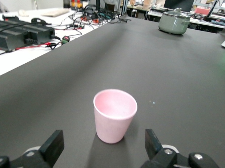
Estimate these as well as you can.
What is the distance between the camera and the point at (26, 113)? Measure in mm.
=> About 300 mm.
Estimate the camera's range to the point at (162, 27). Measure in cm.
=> Estimated at 122.7 cm.
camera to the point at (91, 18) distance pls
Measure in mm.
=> It's roughly 1241 mm from the lens.
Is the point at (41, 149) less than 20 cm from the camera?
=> yes
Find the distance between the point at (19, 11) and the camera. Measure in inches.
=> Maybe 41.7 in.
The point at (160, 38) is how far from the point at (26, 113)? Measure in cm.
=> Around 97.2 cm, point to point.
